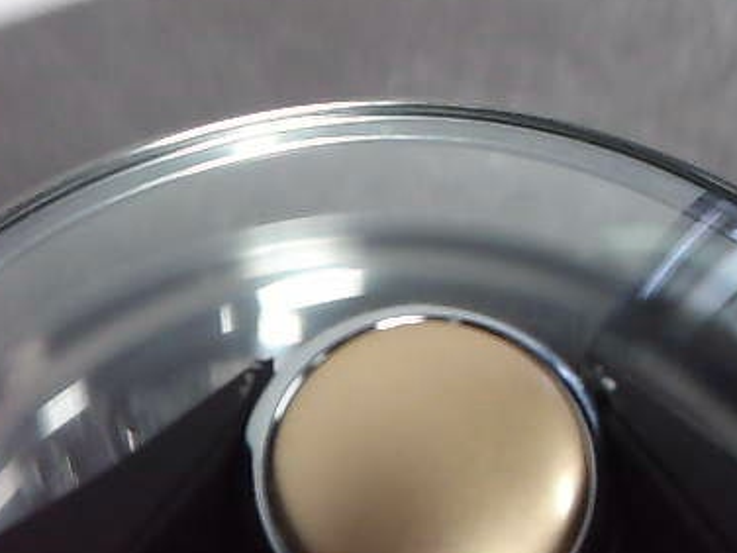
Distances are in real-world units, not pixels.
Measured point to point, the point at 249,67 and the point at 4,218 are 38.8 cm apart.
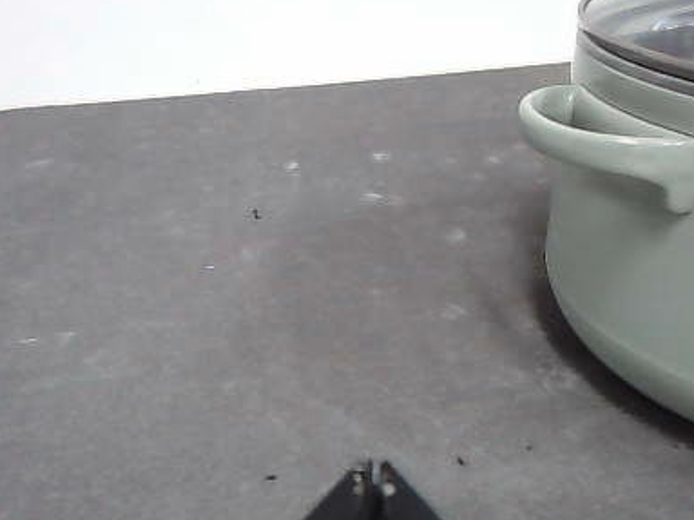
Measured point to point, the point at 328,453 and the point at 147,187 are 31.5 cm apart.
